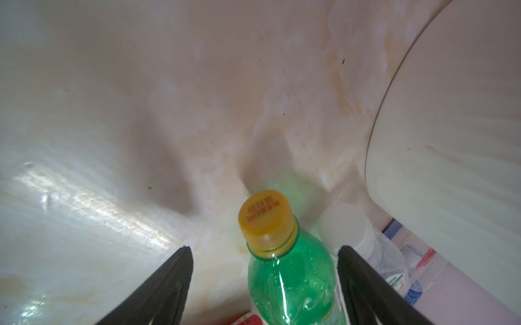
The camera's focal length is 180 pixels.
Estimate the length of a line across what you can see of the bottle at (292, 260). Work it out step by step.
Physical size ≈ 5.5 cm
Endpoints: (248, 269), (328, 253)
Apparent size = √((328 − 248)² + (269 − 253)²) = 82 px
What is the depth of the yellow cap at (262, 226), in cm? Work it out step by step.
Physical size ≈ 2.8 cm
Endpoints: (243, 234), (292, 214)
Apparent size = √((292 − 243)² + (234 − 214)²) = 53 px
Distance from the camera = focal length × physical size ÷ apparent size = 180 × 2.8 ÷ 53 = 9.5 cm
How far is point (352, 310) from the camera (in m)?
0.08
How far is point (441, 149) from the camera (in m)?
0.12
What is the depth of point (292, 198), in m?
0.14
